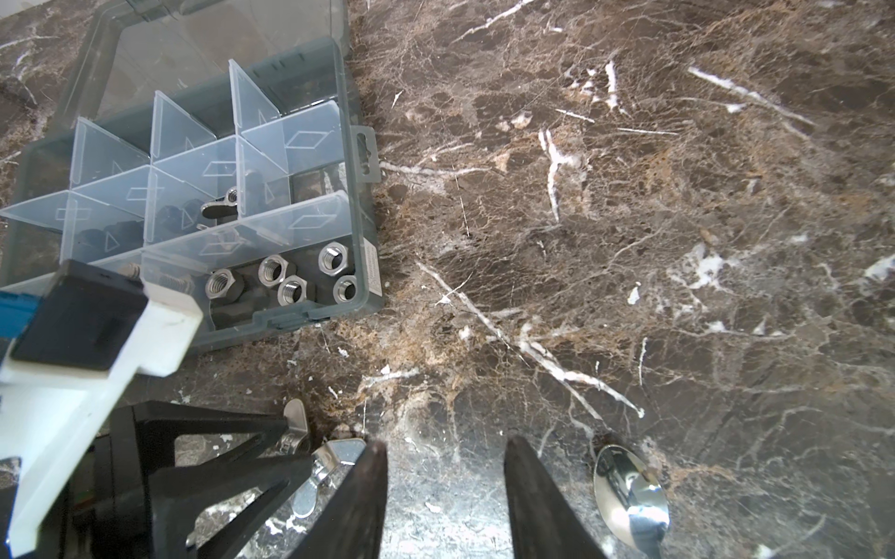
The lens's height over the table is 220 millimeters.
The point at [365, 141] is 42 millimeters above the table.
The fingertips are 119 millimeters off the table.
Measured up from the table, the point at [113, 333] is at 127 millimeters.
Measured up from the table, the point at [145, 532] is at 94 millimeters.
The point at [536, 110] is 0 millimeters above the table.
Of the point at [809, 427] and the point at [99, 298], the point at [809, 427] is lower.
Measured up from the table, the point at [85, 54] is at 15 millimeters.
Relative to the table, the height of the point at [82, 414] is 124 millimeters.
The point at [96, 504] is 109 millimeters above the table.
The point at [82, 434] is 122 millimeters above the table.
